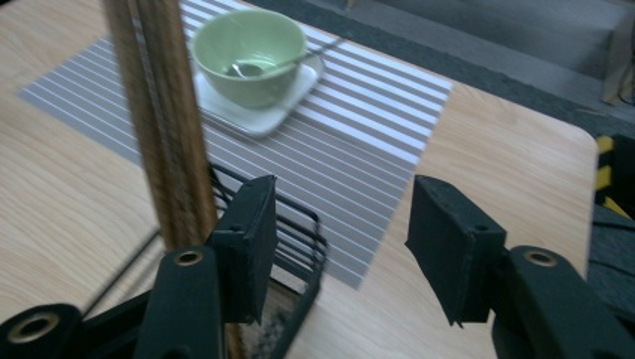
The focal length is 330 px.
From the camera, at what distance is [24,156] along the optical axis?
33.9cm

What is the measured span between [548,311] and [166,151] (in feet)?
0.514

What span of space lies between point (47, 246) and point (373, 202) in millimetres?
302

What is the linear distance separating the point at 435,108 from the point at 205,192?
12.59 inches

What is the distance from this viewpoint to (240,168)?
34.0 cm

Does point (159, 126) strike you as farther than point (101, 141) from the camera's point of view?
No

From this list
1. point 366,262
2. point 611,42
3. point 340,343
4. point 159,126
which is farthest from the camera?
point 611,42

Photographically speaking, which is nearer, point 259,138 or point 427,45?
point 259,138

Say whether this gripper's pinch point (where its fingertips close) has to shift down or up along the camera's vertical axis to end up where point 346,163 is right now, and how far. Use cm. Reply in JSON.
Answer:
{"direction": "up", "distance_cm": 2.3}

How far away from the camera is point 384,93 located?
407 millimetres

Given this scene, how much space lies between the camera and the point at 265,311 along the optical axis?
0.266 m

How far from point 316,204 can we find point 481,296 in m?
0.251

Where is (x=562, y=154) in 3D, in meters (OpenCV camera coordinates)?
(0.282, -0.028, 0.370)

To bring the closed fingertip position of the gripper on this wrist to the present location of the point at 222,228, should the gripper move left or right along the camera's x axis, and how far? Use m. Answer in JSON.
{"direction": "left", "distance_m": 0.030}

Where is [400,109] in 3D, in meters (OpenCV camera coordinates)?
(0.102, -0.084, 0.394)

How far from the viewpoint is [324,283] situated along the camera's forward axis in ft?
0.926

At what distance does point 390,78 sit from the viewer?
422 mm

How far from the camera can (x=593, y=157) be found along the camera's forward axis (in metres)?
0.371

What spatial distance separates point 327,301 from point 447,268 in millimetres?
213

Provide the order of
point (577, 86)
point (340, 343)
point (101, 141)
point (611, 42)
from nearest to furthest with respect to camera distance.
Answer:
point (340, 343), point (101, 141), point (577, 86), point (611, 42)

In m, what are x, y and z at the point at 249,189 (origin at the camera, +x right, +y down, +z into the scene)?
(-0.019, 0.003, 0.094)

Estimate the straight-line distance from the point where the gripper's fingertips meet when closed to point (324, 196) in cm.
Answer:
21.5

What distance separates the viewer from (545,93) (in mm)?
1305

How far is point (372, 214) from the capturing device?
1.044 ft

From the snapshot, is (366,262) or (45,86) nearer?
(366,262)

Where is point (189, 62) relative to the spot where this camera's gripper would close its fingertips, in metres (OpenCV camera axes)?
(-0.069, -0.062, 0.041)
